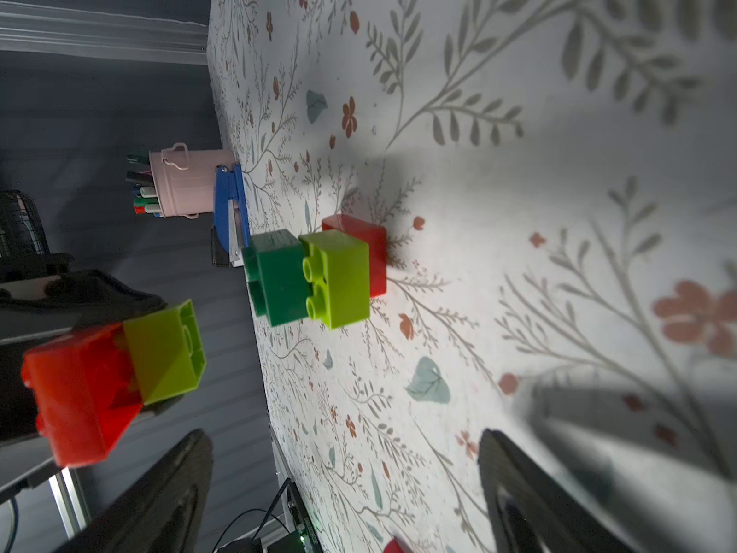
Q: Left or right: where is the lime brick relative to the jaws?
(A) left
(B) right
A: A
Q: image from the wrist: is it up or down to get on the lime brick
(A) up
(B) down
A: A
Q: How far is the lime brick from where the picture was taken?
(A) 8.3 cm
(B) 11.7 cm
(C) 16.5 cm
A: B
